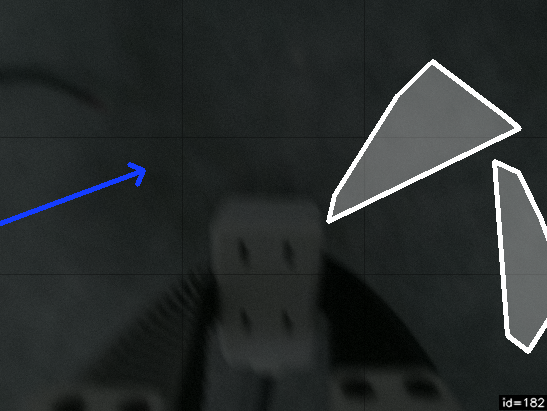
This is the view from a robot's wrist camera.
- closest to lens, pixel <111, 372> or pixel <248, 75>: Pixel <111, 372>.
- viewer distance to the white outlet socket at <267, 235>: 106mm.
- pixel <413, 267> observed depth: 142mm.
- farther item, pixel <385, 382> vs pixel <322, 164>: Pixel <322, 164>.
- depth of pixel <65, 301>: 164mm.
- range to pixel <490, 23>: 112mm.
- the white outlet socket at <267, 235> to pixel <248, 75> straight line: 54mm.
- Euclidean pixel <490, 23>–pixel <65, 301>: 183mm.
